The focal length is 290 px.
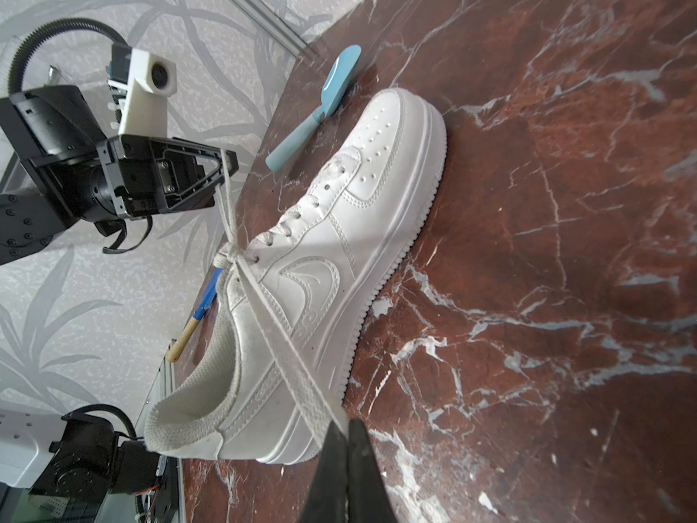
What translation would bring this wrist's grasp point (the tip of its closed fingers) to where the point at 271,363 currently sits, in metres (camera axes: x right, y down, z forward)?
(-0.044, 0.007, 0.085)

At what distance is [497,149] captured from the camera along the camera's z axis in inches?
7.48

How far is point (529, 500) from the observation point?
12.4cm

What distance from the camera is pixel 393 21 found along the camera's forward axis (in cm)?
35.7

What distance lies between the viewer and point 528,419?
133 mm

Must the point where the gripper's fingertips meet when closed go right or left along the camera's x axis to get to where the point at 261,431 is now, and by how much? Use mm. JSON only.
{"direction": "left", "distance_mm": 53}

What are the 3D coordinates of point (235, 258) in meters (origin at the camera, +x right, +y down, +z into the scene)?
(-0.070, -0.001, 0.181)

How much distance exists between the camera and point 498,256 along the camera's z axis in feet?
0.55

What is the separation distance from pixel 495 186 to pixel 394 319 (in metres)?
0.10

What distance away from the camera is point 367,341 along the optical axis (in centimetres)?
22.2

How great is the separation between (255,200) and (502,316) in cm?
50.3

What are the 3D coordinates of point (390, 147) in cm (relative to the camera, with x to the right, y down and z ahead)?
(2.7, -7.0, 19.4)

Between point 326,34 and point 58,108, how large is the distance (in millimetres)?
447

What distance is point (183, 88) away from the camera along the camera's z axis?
2.034ft

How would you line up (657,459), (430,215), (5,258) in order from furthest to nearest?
1. (5,258)
2. (430,215)
3. (657,459)

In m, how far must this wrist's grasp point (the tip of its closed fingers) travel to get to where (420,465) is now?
0.10

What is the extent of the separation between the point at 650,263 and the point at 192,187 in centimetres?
32.3

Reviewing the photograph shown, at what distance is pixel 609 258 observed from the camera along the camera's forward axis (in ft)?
0.42

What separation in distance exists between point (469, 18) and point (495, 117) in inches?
4.55

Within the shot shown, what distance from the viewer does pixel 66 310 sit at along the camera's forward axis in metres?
0.61

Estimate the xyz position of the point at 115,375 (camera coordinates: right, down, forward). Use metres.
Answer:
(-0.549, 0.251, 0.681)

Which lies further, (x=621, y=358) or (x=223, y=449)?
(x=223, y=449)

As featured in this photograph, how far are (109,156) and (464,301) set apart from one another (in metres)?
0.31

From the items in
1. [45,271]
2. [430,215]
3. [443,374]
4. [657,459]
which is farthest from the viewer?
[45,271]

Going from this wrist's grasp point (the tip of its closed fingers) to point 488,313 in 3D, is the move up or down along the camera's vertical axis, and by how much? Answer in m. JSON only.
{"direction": "up", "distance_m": 0.025}

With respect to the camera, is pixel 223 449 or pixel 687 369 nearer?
pixel 687 369

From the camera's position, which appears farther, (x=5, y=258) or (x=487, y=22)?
(x=5, y=258)
